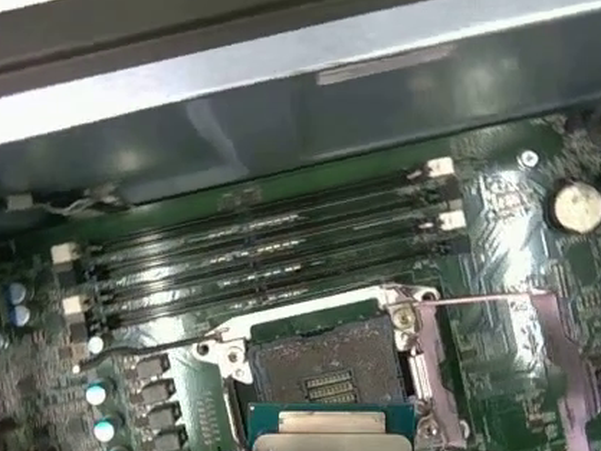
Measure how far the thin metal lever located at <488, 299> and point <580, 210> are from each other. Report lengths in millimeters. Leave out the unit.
51
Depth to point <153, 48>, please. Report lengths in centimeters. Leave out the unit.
8.5
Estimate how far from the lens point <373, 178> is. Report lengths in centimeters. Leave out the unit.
23.1
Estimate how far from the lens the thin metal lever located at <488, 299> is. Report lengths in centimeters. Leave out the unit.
23.2
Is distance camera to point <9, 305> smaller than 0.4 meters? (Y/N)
Y
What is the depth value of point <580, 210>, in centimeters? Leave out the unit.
22.8
